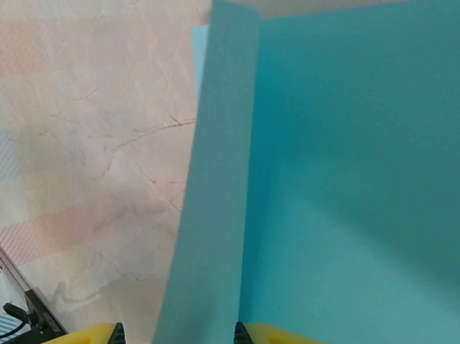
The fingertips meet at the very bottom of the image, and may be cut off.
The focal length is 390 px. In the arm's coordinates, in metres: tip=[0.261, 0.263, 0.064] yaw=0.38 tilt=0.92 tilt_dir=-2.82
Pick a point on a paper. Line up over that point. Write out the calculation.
Paper: pixel (371, 252)
Spot straight below the gripper: (319, 260)
Offset right in the picture ≈ 0.015 m
Offset up in the picture ≈ 0.010 m
Picture right, in the arm's axes = (cos(yaw), sin(yaw)) = (cos(0.38), sin(0.38)) = (0.929, 0.371)
Picture up, in the arm's axes = (-sin(yaw), cos(yaw)) = (-0.371, 0.929)
Move = offset right × picture right + offset up × picture up = 0.015 × (0.929, 0.371) + 0.010 × (-0.371, 0.929) = (0.010, 0.015) m
Goal = tip + move = (0.261, 0.263) + (0.010, 0.015) = (0.271, 0.278) m
Distance to move = √(0.010² + 0.015²) = 0.018 m
Lined up before the move (within 0.02 m)? 0.018 < 0.02, so yes
